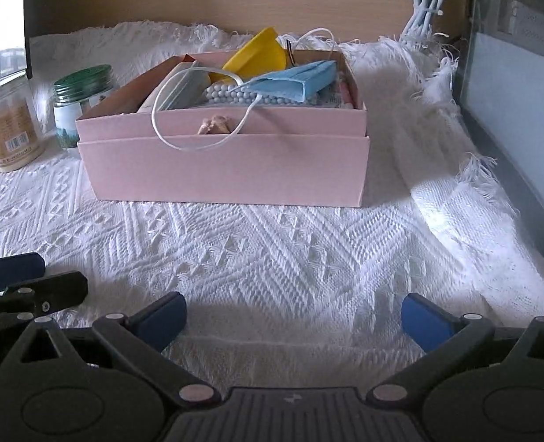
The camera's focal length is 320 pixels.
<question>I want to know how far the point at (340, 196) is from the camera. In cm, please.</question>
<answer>About 20.6 centimetres.</answer>
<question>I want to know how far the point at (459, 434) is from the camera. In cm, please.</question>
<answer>About 4.0 centimetres.</answer>
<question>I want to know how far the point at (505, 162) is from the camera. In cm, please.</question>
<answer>About 19.1 centimetres.</answer>
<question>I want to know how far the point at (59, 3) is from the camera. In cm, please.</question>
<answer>About 37.0 centimetres.</answer>
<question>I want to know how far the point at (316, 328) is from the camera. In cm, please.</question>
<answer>About 14.4 centimetres.</answer>
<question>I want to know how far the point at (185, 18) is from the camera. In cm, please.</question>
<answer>About 38.0 centimetres.</answer>
